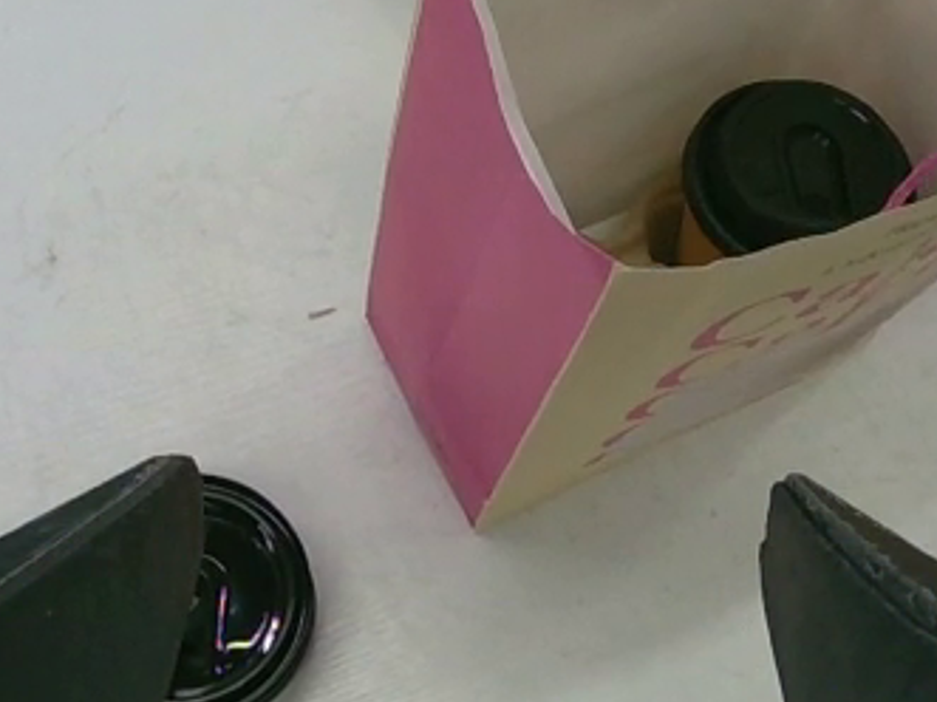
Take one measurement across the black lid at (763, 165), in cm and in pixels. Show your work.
Actual size: about 8.2 cm
Edge pixels: (683, 186), (891, 132)
Size in the image = sqrt((891 - 683)^2 + (186 - 132)^2) = 215 px
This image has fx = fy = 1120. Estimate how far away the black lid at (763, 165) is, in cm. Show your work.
Distance = focal length * actual size / size in the image = 1120 * 8.2 / 215 = 42.7 cm
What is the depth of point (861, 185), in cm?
41.1
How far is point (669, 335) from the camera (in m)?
0.273
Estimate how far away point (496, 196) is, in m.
0.269
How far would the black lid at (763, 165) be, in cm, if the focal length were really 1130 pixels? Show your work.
Distance = focal length * actual size / size in the image = 1130 * 8.2 / 215 = 43.1 cm
